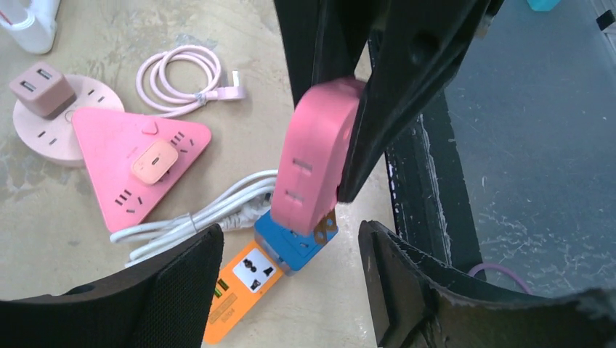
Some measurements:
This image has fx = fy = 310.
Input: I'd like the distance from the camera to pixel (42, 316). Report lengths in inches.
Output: 1.9 inches.
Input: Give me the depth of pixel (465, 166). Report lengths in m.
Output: 0.452 metres.
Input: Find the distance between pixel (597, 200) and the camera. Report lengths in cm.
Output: 47.9 centimetres.
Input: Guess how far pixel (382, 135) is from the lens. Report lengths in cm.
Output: 11.3 centimetres.
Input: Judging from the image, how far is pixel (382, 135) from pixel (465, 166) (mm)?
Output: 392 millimetres.
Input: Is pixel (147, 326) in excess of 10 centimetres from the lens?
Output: No.
